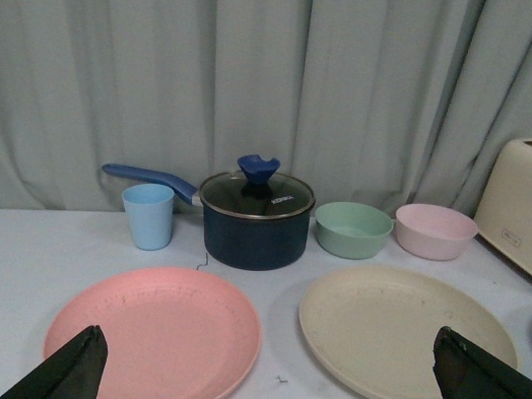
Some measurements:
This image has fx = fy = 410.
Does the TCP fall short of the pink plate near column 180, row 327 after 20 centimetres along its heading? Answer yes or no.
yes
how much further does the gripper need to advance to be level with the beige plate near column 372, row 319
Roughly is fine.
30 centimetres
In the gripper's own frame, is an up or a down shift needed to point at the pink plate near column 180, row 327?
down
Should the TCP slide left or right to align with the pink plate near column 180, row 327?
left
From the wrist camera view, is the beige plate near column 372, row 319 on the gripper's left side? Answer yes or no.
no
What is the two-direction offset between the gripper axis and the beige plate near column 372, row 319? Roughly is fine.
17 centimetres to the right, 25 centimetres down
